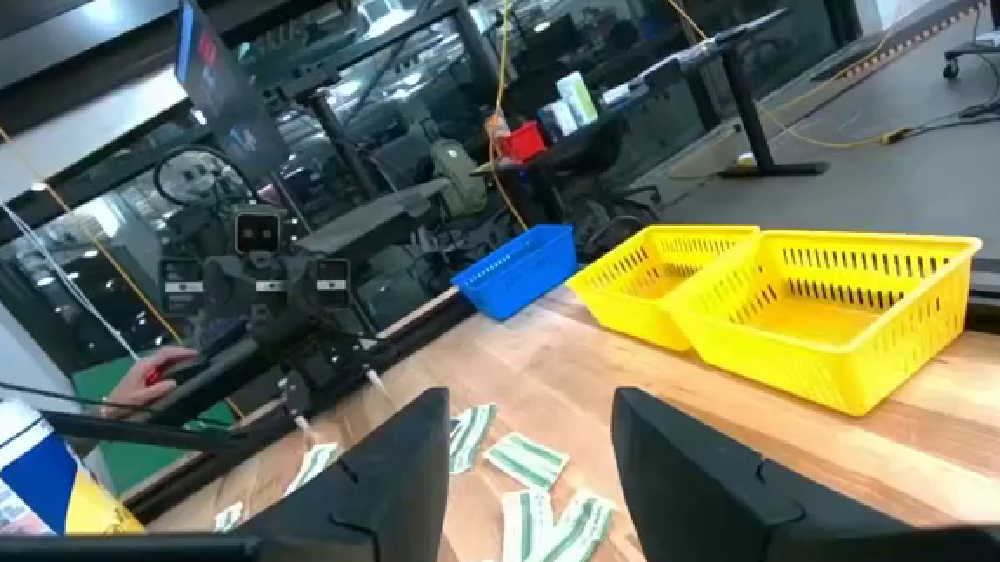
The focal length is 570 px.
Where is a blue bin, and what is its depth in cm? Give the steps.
Pixel: (512, 277)
Edges: (474, 302), (572, 237)
Size in pixels = √((572 - 474)² + (302 - 237)²) = 118 px
Physical size ≈ 15.0 cm
Distance from the camera = focal length · physical size / size in pixels = 570 · 15.0 / 118 = 72.5 cm
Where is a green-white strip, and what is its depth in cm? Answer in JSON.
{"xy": [557, 561], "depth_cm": 32.0}
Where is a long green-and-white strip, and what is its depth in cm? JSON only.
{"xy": [527, 505], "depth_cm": 37.4}
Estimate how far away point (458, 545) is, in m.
0.376
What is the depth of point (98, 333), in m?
2.899
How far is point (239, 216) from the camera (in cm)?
57.3
